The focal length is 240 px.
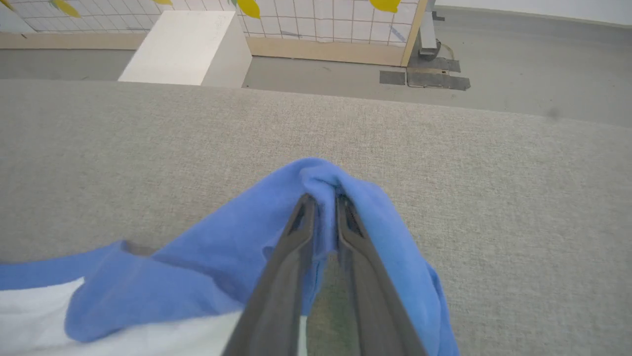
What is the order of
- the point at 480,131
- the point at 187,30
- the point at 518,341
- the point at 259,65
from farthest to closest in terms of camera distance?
the point at 259,65
the point at 187,30
the point at 480,131
the point at 518,341

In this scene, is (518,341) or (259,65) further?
(259,65)

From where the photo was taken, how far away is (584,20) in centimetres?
63.4

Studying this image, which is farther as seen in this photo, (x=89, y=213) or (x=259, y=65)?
(x=259, y=65)

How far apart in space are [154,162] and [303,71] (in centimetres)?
62.2

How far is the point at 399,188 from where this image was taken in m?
0.175

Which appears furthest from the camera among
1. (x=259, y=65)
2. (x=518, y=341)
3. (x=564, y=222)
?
(x=259, y=65)

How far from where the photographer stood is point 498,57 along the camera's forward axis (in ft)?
2.282

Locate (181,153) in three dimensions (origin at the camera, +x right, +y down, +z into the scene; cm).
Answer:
(-10.9, -1.9, 19.6)

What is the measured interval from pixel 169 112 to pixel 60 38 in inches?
40.05

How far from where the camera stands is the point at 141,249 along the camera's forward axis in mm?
162

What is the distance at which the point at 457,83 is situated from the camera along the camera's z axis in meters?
0.664

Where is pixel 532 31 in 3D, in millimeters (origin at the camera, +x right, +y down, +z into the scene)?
(636, -428, 691)

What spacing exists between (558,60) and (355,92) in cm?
60.3

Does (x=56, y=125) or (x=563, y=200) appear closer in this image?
(x=563, y=200)

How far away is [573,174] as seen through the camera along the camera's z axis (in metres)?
0.178

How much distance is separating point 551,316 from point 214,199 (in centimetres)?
22.5

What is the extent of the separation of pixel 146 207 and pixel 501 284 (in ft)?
0.794

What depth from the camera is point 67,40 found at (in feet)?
2.561

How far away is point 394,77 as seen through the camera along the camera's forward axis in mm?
691

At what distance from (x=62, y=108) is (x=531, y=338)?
1.368 ft

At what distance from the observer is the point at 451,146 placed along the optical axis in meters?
0.191

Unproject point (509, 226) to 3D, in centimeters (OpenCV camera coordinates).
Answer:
(12.9, 3.3, 16.1)
